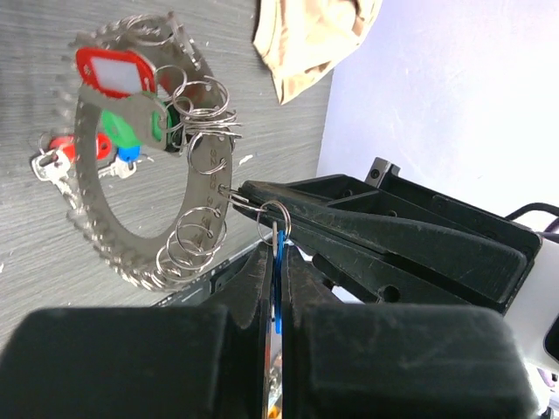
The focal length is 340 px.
Between the spot at pixel (326, 199) and the spot at pixel (290, 102), the object deeper in the scene is the spot at pixel (290, 102).
The z-distance from the camera to the spot at pixel (281, 85) is 0.506 m.
Of the spot at pixel (432, 132) and the spot at pixel (323, 238), the more remote from the camera is the spot at pixel (432, 132).
Along the camera's viewing axis, the spot at pixel (327, 250) is 0.153 m out.
